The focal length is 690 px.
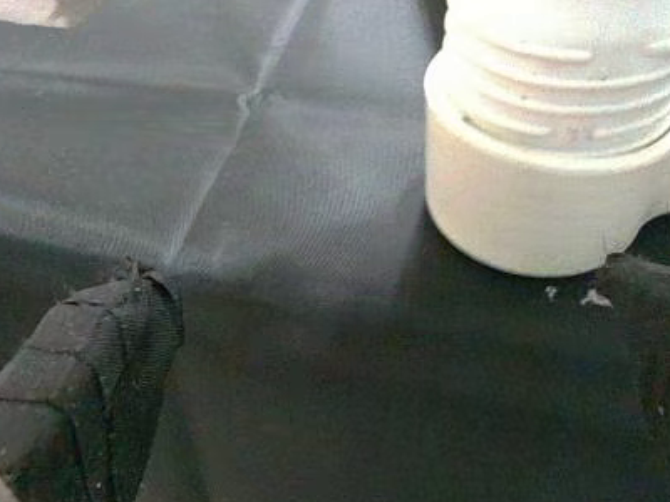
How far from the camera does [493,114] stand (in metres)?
0.153

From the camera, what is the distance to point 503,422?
0.171 metres

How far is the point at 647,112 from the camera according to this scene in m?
0.144

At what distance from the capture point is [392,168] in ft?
0.697

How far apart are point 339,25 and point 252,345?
0.146m

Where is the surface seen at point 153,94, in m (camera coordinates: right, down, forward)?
(-0.065, -0.056, 0.242)

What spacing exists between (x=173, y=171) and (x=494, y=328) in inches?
4.36

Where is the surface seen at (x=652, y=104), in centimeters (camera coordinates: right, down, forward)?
(6.7, -3.1, 14.2)

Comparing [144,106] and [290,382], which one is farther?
[144,106]

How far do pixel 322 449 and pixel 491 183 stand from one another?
9.3 centimetres

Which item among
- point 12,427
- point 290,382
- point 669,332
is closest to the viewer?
point 12,427

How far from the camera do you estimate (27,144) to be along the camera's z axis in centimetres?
22.6

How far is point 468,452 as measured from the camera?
0.597 ft

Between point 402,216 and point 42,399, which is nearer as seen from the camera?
point 42,399

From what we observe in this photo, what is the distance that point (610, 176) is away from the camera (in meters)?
0.150

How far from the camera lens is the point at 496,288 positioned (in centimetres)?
17.7

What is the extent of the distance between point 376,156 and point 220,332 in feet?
0.244

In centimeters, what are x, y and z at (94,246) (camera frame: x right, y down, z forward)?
(-6.9, -0.1, 19.6)

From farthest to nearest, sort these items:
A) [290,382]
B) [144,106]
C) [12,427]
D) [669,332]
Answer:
1. [144,106]
2. [290,382]
3. [669,332]
4. [12,427]

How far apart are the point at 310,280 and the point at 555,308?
0.064m

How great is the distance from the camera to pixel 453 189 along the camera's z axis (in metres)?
0.175

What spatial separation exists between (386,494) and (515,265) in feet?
0.265

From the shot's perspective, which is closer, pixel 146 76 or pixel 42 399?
pixel 42 399
